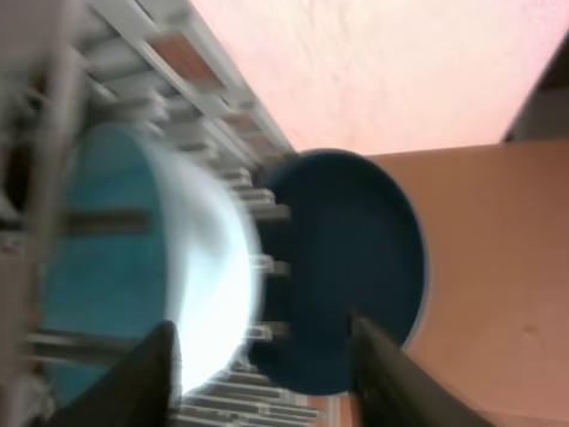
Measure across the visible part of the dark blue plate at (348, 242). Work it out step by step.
Actual size ~ 19.4 cm
Edges: (331, 393), (350, 153)
Size in the image = sqrt((350 - 331)**2 + (393 - 153)**2) = 241 px
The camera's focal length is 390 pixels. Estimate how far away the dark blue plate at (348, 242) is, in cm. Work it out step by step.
Depth = focal length * actual size / size in the image = 390 * 19.4 / 241 = 31.4 cm
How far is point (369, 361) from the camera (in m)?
0.076
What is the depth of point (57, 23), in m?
0.132
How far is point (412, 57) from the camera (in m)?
0.411
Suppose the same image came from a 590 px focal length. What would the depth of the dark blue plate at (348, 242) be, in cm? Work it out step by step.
Depth = focal length * actual size / size in the image = 590 * 19.4 / 241 = 47.5 cm
